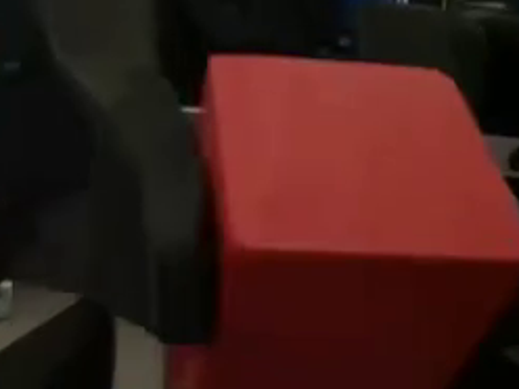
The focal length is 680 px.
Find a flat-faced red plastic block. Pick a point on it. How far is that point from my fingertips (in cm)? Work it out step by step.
Where the fingertips would meet: at (278, 325), depth ≈ 11.0 cm
Flat-faced red plastic block: at (381, 252), depth ≈ 6.5 cm
Forward = object depth − fingertip depth = 6.5 − 11.0 = -4.5 cm
Right of the fingertips ≈ 0.6 cm
Down from the fingertips ≈ -1.5 cm
Distance = √(forward² + right² + down²) = √((-4.5)² + 0.6² + (-1.5)²) = 4.8 cm
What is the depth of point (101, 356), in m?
0.093
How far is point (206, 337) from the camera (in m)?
0.071
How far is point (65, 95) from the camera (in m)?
0.102
